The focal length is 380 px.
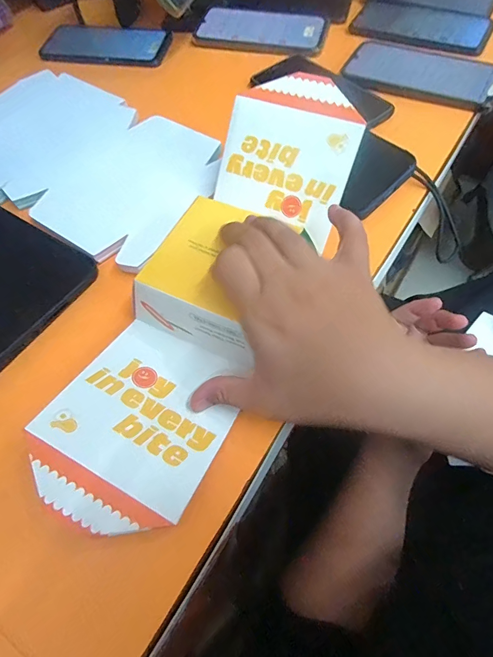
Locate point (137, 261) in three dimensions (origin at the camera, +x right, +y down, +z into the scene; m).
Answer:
(-0.091, -0.056, 0.320)

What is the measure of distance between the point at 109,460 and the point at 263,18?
22.65 inches

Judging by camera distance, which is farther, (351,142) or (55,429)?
(351,142)

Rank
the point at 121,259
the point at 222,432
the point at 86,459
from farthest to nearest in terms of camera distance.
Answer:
the point at 121,259
the point at 222,432
the point at 86,459

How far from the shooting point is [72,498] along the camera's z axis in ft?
0.71

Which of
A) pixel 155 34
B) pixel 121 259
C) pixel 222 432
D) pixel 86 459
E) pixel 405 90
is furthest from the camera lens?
pixel 155 34

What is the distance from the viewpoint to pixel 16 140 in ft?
1.36

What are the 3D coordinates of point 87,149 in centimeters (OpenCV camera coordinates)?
(-16.9, -19.0, 40.7)

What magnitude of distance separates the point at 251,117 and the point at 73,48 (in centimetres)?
37.2

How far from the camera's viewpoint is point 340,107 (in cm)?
28.6

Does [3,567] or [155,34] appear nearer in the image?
[3,567]

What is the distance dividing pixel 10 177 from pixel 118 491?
0.34 meters

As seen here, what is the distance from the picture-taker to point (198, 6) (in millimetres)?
556

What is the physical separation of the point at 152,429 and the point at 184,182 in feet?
0.80

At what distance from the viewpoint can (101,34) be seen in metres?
0.52

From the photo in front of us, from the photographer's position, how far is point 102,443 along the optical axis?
0.767 feet

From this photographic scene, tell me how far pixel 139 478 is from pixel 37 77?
49.4cm

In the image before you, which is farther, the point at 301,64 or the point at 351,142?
the point at 301,64

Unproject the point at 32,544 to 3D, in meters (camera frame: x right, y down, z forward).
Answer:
(-0.138, 0.140, 0.248)

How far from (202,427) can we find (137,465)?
46 mm

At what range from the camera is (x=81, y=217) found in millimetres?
357

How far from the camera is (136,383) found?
26.6 cm

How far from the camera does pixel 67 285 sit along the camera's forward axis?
32.6 centimetres
